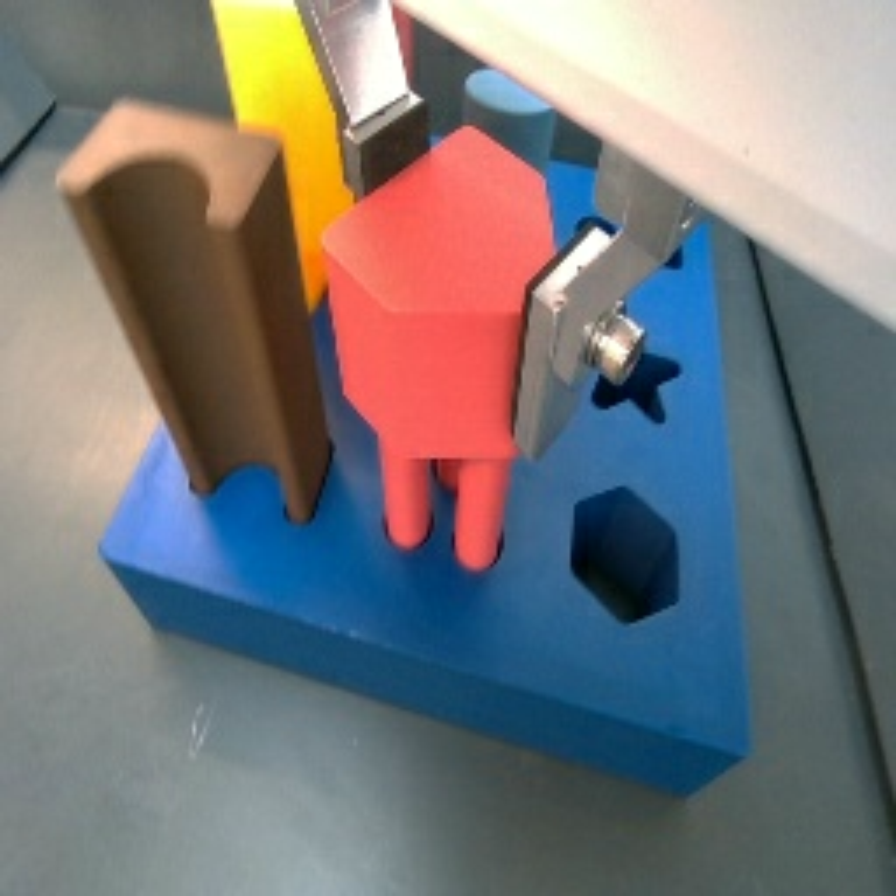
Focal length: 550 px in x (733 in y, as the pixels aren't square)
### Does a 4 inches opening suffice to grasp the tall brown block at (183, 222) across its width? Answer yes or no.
Yes

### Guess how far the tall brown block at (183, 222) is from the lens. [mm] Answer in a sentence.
Measured from the camera, the tall brown block at (183, 222) is 146 millimetres away.

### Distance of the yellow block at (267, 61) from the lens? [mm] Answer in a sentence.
Measured from the camera, the yellow block at (267, 61) is 184 millimetres away.

